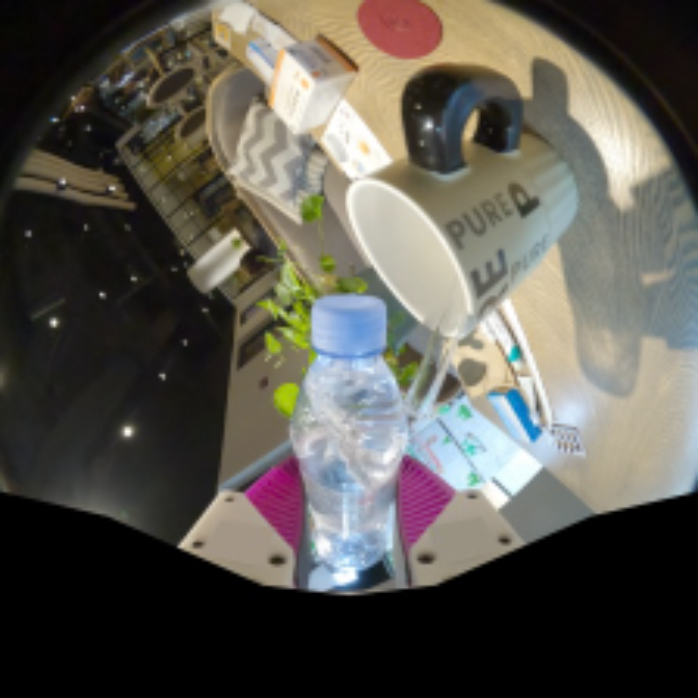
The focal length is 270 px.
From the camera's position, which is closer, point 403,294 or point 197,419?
point 403,294

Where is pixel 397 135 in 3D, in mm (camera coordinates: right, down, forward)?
(48, -219, 214)

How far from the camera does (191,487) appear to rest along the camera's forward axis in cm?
191.1

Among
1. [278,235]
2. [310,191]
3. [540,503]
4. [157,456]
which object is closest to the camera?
[540,503]

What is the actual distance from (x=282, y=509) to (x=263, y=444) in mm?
2102

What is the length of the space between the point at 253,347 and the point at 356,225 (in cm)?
417.5

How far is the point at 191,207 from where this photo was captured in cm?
457.6

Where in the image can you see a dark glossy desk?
(110, 344)

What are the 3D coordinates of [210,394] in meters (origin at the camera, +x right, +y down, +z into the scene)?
(-1.876, 0.624, 3.262)

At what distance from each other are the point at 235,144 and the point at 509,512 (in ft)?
6.360

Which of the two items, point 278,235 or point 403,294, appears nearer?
point 403,294

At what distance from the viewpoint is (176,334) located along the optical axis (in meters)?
3.698

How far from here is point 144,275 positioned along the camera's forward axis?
12.301ft

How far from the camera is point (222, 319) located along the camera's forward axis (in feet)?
17.733

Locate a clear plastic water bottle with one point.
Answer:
[347, 437]

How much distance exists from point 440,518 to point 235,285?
654.6cm

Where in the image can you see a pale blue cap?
(350, 322)

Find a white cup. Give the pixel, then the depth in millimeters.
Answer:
(462, 238), 81 millimeters

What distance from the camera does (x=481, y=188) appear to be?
0.080 meters

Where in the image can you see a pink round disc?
(397,26)

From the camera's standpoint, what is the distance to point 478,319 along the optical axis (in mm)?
106

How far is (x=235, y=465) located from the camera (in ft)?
6.323
